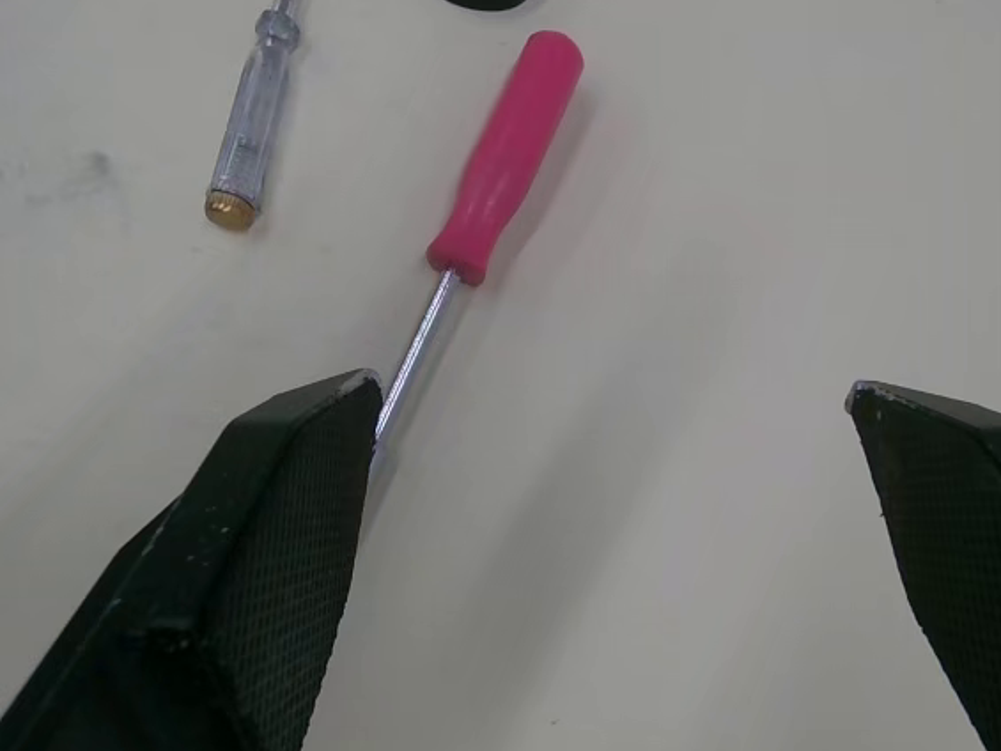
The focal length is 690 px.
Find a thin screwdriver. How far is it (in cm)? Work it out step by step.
Pixel: (502, 167)
Edge pixels: (439, 236), (488, 260)
Size in the image = sqrt((488 - 439)^2 + (260 - 236)^2) = 55 px
Physical size ≈ 1.5 cm
Depth = focal length * physical size / size in the image = 690 * 1.5 / 55 = 18.8 cm
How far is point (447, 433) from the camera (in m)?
0.193
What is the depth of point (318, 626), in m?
0.075
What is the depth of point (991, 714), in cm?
7.0
